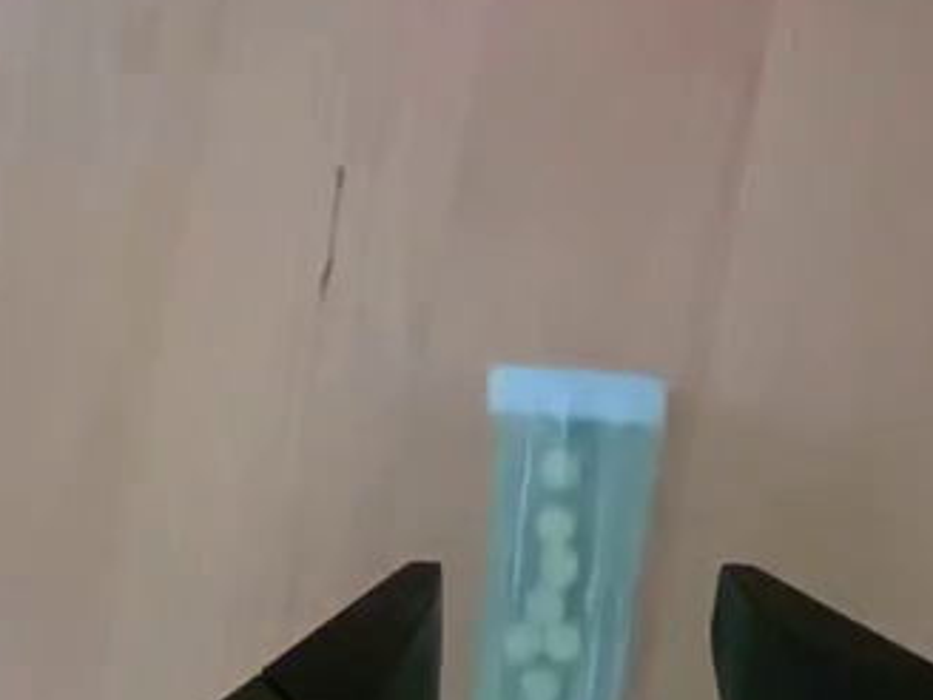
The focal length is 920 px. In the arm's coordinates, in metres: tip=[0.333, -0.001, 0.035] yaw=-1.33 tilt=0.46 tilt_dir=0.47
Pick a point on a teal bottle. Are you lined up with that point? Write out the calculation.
Teal bottle: at (558, 587)
Spot straight below the gripper: (586, 600)
Offset right in the picture ≈ -0.005 m
Offset up in the picture ≈ 0.002 m
Picture right, in the arm's axes = (cos(yaw), sin(yaw)) = (cos(-1.33), sin(-1.33)) = (0.238, -0.971)
Picture up, in the arm's axes = (-sin(yaw), cos(yaw)) = (0.971, 0.238)
Move = offset right * picture right + offset up * picture up = -0.005 * (0.238, -0.971) + 0.002 * (0.971, 0.238) = (0.001, 0.005) m
New position = tip + move = (0.333, -0.001) + (0.001, 0.005) = (0.334, 0.004) m
Distance to move = sqrt(0.001^2 + 0.005^2) = 0.005 m
Lined up (within 0.02 m)? 0.005 < 0.02, so yes
